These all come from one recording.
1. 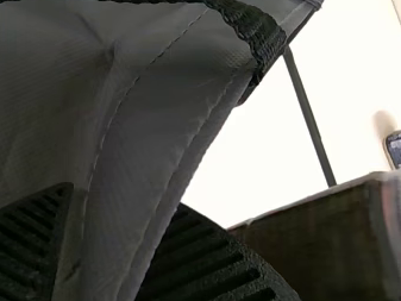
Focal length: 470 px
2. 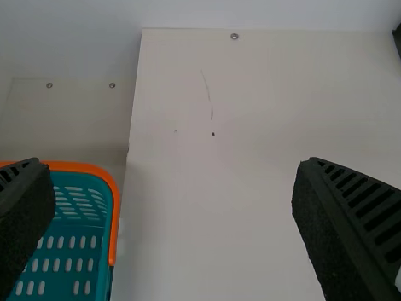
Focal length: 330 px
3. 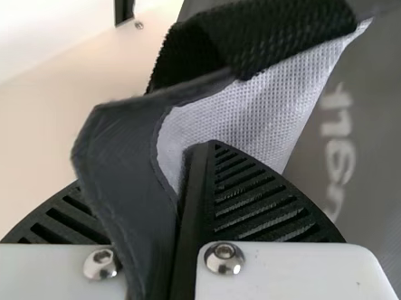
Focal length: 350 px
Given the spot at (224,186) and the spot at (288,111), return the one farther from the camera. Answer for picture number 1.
The spot at (288,111)

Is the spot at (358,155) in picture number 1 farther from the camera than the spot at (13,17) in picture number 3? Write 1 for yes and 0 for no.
1

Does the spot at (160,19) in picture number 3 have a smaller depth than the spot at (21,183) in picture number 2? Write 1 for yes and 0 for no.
0

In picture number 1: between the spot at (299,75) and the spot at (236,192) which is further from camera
The spot at (299,75)

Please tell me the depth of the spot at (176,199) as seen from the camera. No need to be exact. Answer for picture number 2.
About 0.46 meters

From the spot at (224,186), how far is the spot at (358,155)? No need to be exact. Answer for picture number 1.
About 0.23 meters

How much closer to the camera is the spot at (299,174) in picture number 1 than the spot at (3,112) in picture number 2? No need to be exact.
0.16 meters

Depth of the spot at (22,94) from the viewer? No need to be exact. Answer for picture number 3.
About 0.52 meters

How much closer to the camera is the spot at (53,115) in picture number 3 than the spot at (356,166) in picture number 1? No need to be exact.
0.08 meters

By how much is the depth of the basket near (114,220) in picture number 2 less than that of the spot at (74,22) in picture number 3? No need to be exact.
0.14 meters

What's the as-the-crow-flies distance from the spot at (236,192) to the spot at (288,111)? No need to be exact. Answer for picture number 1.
About 0.13 meters

